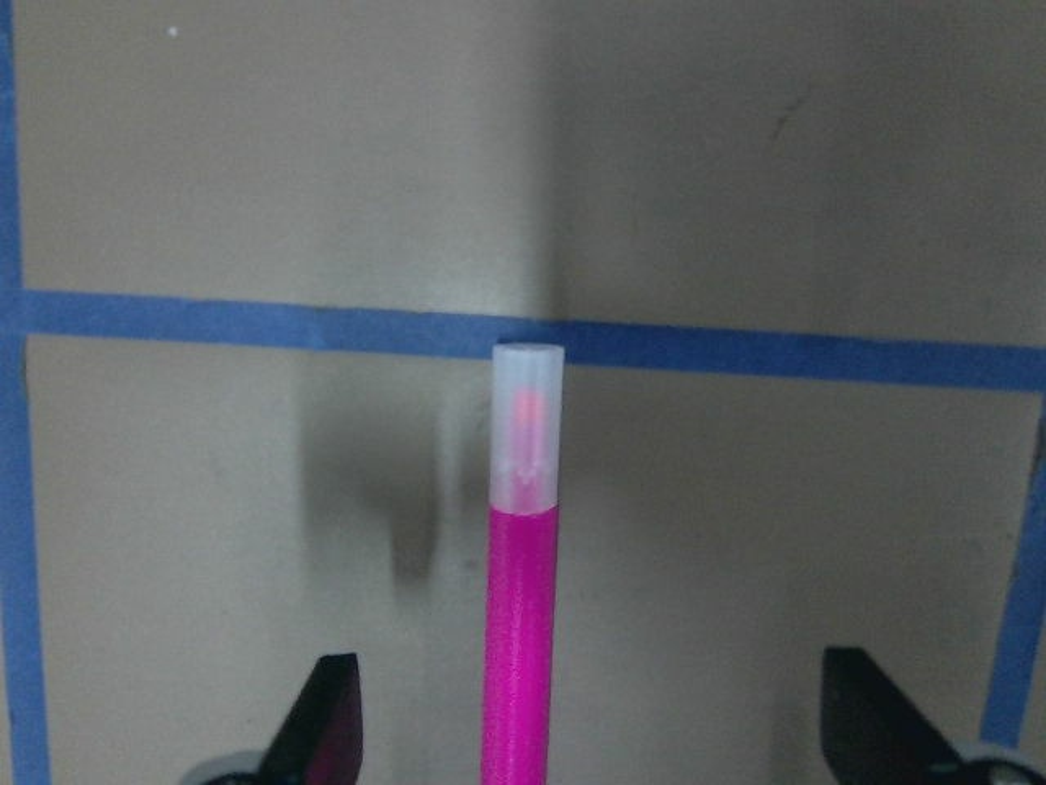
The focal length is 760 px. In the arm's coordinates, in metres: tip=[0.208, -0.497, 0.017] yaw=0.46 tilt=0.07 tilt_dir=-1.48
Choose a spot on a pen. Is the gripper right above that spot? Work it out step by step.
Pen: pixel (523, 654)
Spot straight below the gripper: (580, 610)
Offset right in the picture ≈ -0.013 m
Offset up in the picture ≈ 0.001 m
Picture right, in the arm's axes = (cos(yaw), sin(yaw)) = (cos(0.46), sin(0.46)) = (0.896, 0.444)
Picture up, in the arm's axes = (-sin(yaw), cos(yaw)) = (-0.444, 0.896)
Move = offset right × picture right + offset up × picture up = -0.013 × (0.896, 0.444) + 0.001 × (-0.444, 0.896) = (-0.012, -0.005) m
New position = tip + move = (0.208, -0.497) + (-0.012, -0.005) = (0.196, -0.502) m
Length of the move = √((-0.012)² + (-0.005)²) = 0.013 m
Lined up (within 0.02 m)? 0.013 < 0.02, so yes
